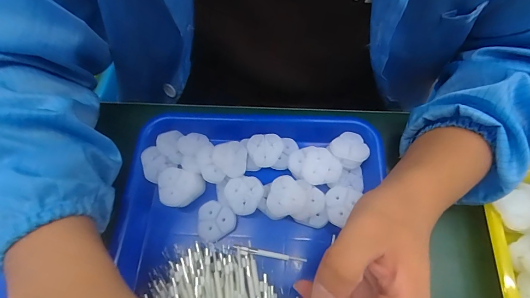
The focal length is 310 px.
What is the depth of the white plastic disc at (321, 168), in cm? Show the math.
Edges: (301, 167), (342, 167)
Real size ~ 4.0 cm
Size in pixels = 342 - 301 = 41 px
Distance = focal length * real size / size in pixels = 310 * 4.0 / 41 = 30.2 cm
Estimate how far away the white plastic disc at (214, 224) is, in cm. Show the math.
Edges: (213, 200), (213, 242)
Real size ~ 4.1 cm
Size in pixels = 242 - 200 = 42 px
Distance = focal length * real size / size in pixels = 310 * 4.1 / 42 = 30.3 cm
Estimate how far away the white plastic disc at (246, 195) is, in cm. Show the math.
Edges: (223, 193), (263, 193)
Real size ~ 3.9 cm
Size in pixels = 263 - 223 = 40 px
Distance = focal length * real size / size in pixels = 310 * 3.9 / 40 = 30.2 cm
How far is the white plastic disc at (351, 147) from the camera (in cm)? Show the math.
Edges: (329, 148), (369, 148)
Real size ~ 4.0 cm
Size in pixels = 369 - 329 = 40 px
Distance = focal length * real size / size in pixels = 310 * 4.0 / 40 = 31.0 cm
